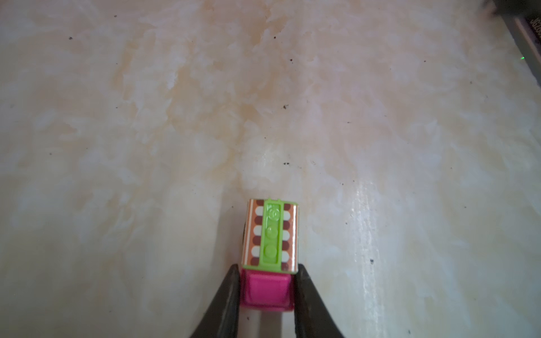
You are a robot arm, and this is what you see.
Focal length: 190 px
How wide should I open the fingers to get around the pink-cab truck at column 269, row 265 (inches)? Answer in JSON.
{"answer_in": 0.9}
